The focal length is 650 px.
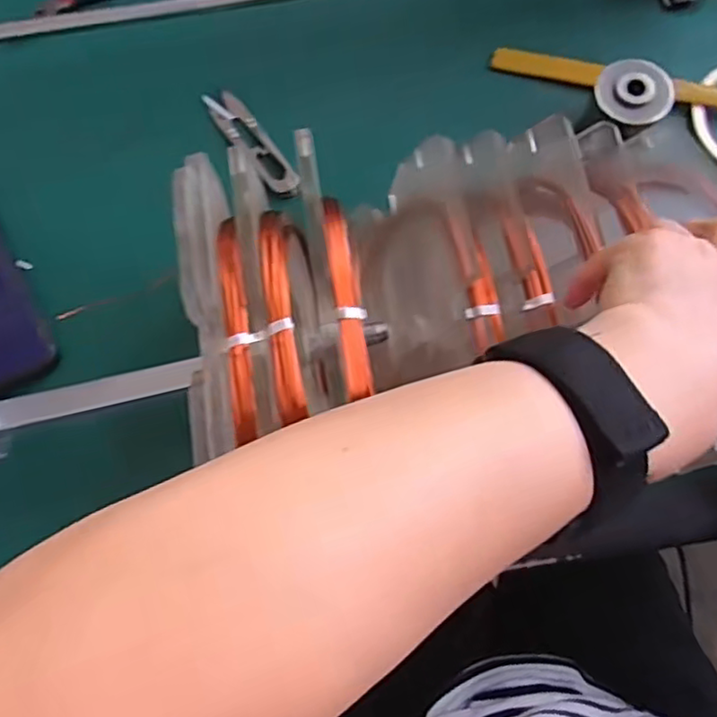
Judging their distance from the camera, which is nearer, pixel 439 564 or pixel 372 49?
pixel 439 564

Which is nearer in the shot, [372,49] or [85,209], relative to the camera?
[372,49]

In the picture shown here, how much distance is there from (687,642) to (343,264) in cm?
45.6

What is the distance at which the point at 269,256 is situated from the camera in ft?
1.035

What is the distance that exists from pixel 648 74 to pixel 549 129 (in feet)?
0.334

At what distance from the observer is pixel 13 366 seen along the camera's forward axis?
41.9cm

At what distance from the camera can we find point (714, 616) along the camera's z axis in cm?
109.0

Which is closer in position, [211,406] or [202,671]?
[202,671]

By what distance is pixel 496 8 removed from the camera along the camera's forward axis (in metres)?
0.514

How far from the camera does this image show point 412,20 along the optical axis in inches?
21.39

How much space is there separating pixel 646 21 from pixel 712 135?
0.113 meters

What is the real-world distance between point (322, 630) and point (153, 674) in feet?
0.118

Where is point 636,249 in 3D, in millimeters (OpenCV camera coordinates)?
(109, -42, 248)

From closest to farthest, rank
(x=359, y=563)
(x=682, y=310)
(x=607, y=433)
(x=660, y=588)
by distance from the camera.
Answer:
(x=359, y=563) < (x=607, y=433) < (x=682, y=310) < (x=660, y=588)

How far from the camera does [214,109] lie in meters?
0.470

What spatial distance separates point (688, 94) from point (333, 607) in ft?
1.415

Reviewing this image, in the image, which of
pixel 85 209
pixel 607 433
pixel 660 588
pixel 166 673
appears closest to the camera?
pixel 166 673

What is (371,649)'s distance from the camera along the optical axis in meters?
0.148

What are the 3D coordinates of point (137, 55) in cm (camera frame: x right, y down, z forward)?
(-20.1, -27.8, 61.3)

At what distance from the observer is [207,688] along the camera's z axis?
13.2 centimetres

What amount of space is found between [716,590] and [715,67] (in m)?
0.946

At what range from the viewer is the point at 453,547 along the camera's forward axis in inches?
6.32

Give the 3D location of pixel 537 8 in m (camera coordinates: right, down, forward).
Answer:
(0.140, -0.271, 0.500)
